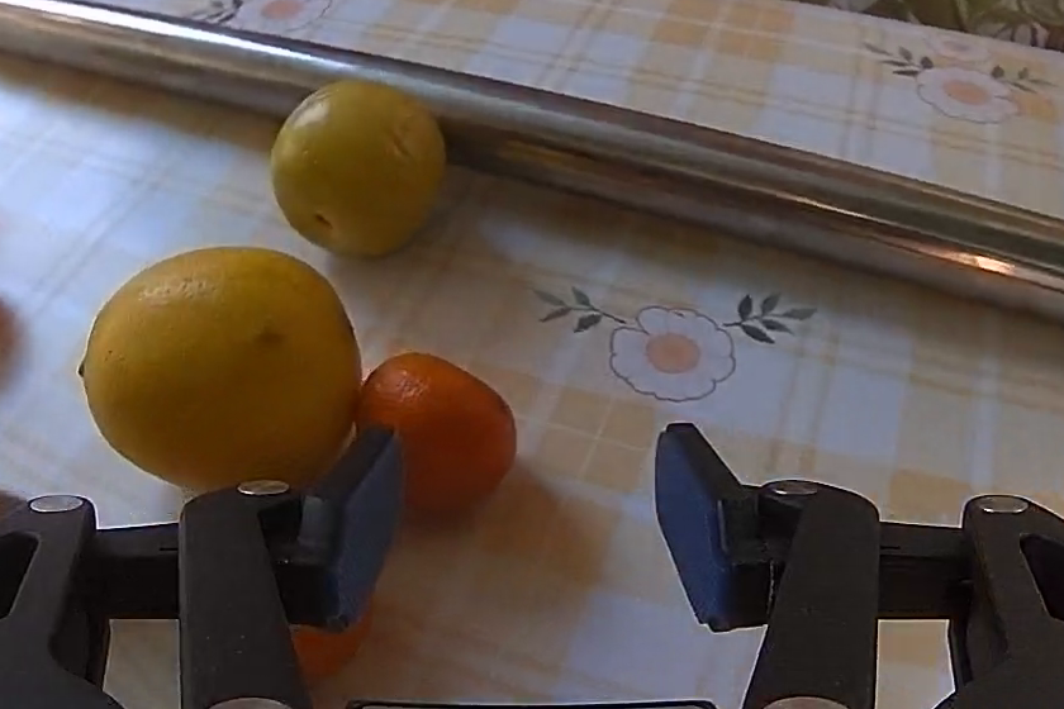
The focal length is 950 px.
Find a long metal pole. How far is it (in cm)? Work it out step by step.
Position in the image: (760, 191)
Edges: (659, 215), (684, 122)
Span in the image = √((684 − 659)² + (215 − 122)²) = 96 px
Actual span ≈ 2.6 cm
Depth = focal length × actual span ÷ span in the image = 950 × 2.6 ÷ 96 = 25.7 cm
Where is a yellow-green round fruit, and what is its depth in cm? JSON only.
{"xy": [218, 369], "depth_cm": 17.9}
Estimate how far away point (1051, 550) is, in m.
0.079
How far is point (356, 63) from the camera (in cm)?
28.7
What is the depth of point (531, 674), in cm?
17.4
